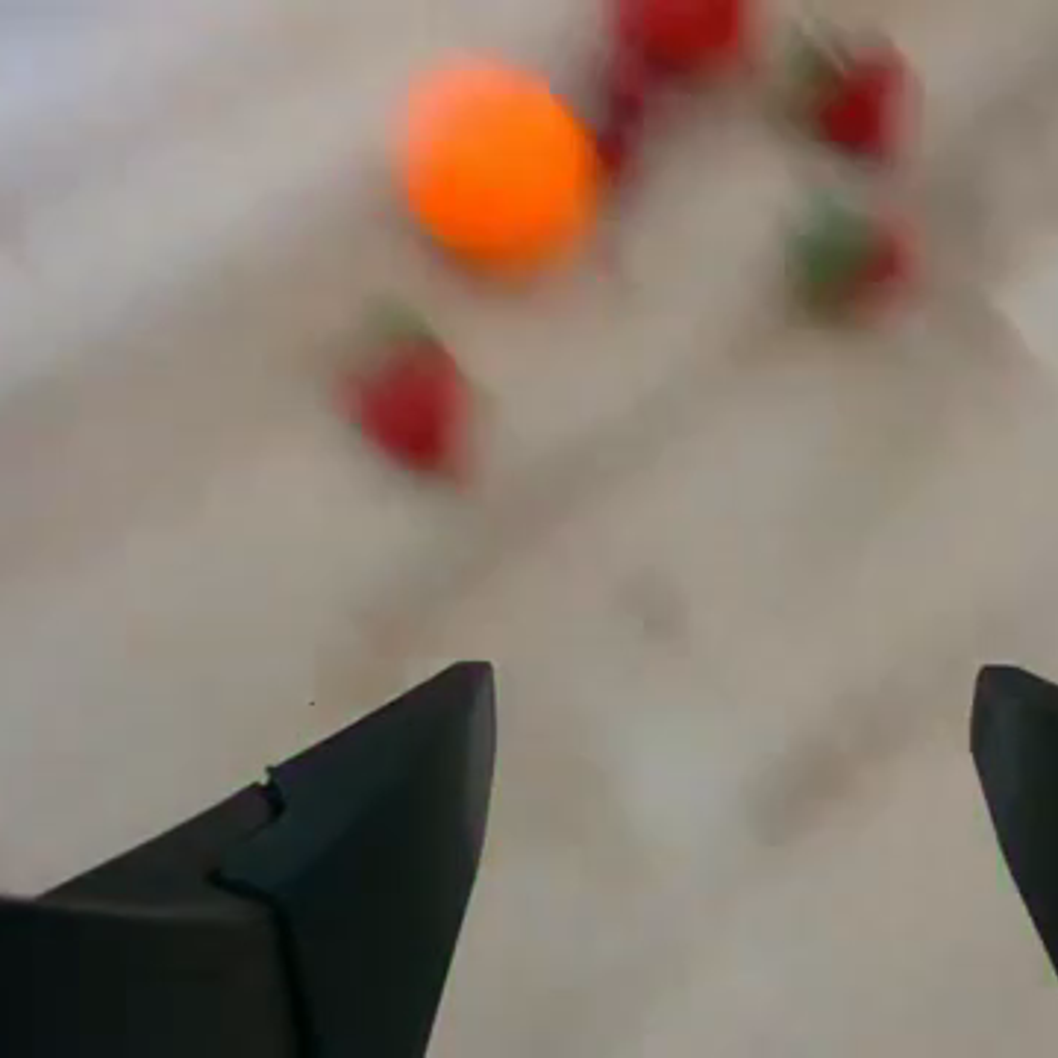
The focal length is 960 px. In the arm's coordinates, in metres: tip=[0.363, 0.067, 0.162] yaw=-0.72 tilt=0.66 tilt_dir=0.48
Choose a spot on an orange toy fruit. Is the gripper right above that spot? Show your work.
Orange toy fruit: pixel (498, 157)
Where the gripper would land: (533, 756)
Gap right in the image ≈ -0.020 m
Gap up in the image ≈ 0.150 m
Image right, in the arm's axes = (cos(yaw), sin(yaw)) = (cos(-0.72), sin(-0.72)) = (0.752, -0.659)
Image up, in the arm's axes = (-sin(yaw), cos(yaw)) = (0.659, 0.752)
Move = gap right · image right + gap up · image up = -0.020 · (0.752, -0.659) + 0.150 · (0.659, 0.752) = (0.084, 0.126) m
New position = tip + move = (0.363, 0.067) + (0.084, 0.126) = (0.447, 0.193) m
Distance to move = √(0.084² + 0.126²) = 0.151 m
Lined up (within 0.02 m)? 0.151 ≥ 0.02, so no
